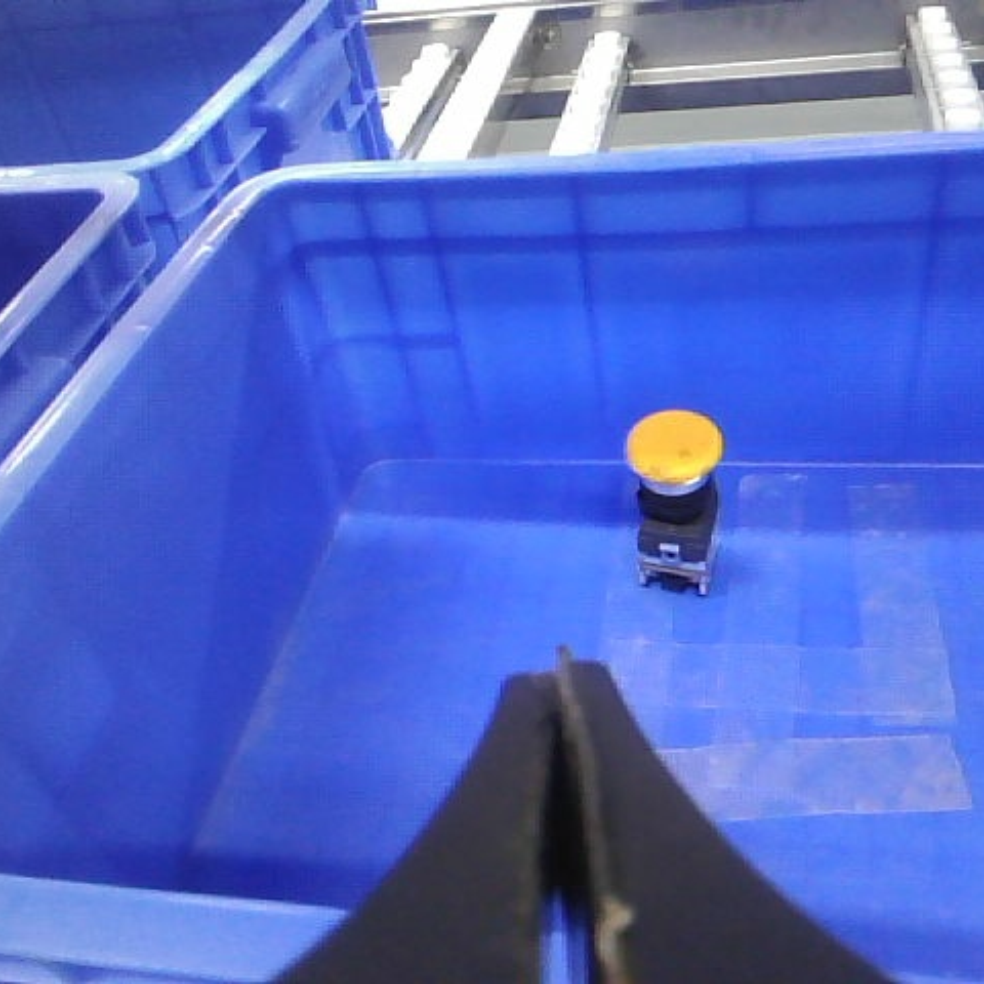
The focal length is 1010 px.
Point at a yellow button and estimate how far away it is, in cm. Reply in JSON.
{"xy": [675, 445], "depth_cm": 39.6}
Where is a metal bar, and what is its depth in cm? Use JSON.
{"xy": [452, 142], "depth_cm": 78.9}
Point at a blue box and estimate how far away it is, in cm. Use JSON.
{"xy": [201, 654], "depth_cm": 38.2}
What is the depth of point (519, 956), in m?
0.064
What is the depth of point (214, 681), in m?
0.391
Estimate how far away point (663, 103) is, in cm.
101.0
